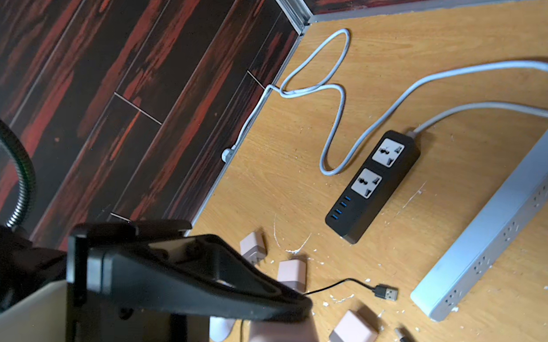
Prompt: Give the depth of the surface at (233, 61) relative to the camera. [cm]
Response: 76.6

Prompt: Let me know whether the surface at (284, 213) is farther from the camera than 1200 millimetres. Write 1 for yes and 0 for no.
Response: 0

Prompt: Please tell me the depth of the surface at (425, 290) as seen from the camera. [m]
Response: 0.297

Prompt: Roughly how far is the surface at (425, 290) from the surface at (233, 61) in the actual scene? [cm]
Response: 64.8

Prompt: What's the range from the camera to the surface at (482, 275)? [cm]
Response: 30.6

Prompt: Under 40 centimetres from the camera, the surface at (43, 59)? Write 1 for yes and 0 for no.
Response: 0

